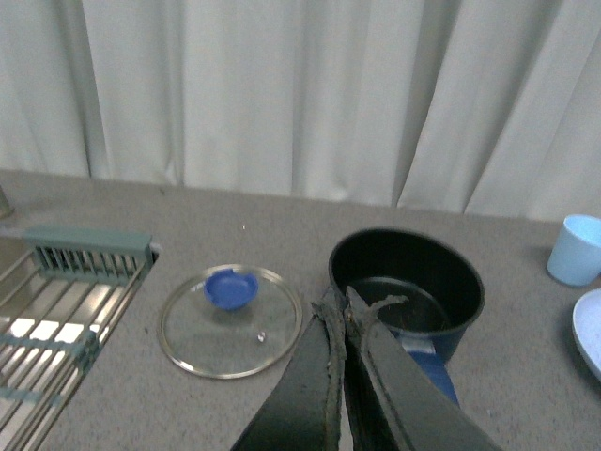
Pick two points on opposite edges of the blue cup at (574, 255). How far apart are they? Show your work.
Physical size ≈ 10.4 cm
Edge pixels: (574, 215), (574, 286)
Apparent size = 286 − 215 = 71 px
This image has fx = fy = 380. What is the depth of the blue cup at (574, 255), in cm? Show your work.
Distance = focal length × physical size ÷ apparent size = 380 × 10.4 ÷ 71 = 55.7 cm
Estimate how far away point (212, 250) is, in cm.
56.9
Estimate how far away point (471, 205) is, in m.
0.69
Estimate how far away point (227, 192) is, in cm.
71.1
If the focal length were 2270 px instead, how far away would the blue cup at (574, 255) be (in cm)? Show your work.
Distance = focal length × physical size ÷ apparent size = 2270 × 10.4 ÷ 71 = 332.5 cm
